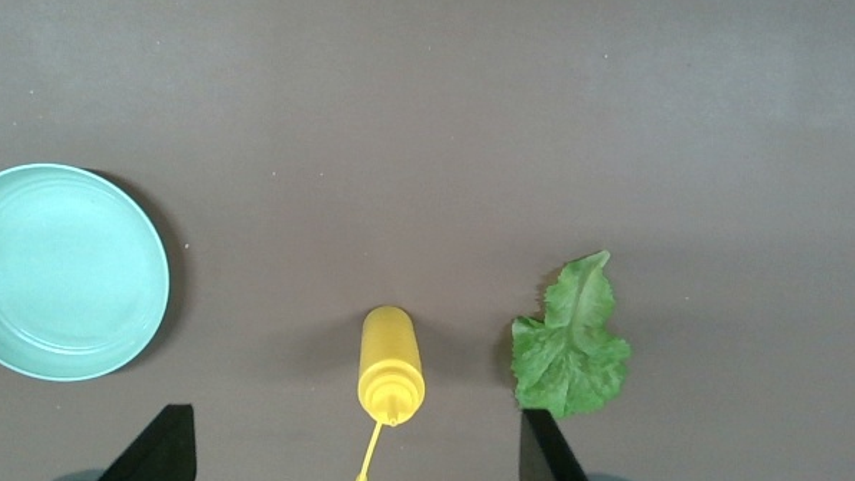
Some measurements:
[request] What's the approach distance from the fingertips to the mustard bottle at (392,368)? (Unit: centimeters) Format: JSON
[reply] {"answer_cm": 22.3}
